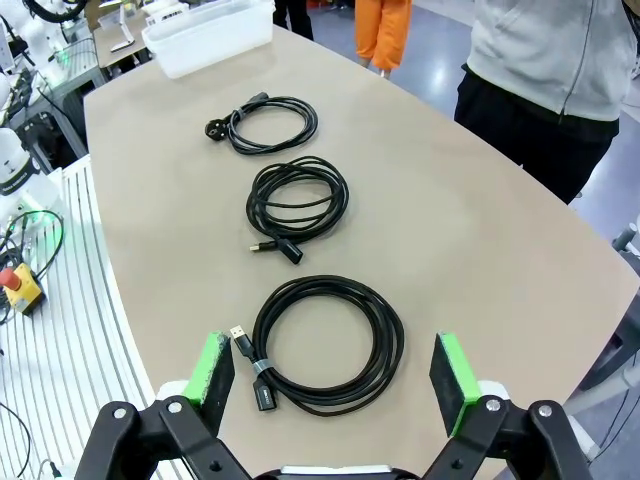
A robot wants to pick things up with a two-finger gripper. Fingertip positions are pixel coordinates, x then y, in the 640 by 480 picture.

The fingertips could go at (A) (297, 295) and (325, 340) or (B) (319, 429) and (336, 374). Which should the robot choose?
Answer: B

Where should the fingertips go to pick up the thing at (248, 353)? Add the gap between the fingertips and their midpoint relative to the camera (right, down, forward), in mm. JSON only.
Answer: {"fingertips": [[235, 364], [280, 354]], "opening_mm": 49, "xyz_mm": [-67, 118, 367]}

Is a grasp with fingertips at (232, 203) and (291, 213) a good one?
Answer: Yes

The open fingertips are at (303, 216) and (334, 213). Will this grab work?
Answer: No

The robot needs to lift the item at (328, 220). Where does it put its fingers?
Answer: [[243, 192], [287, 212]]

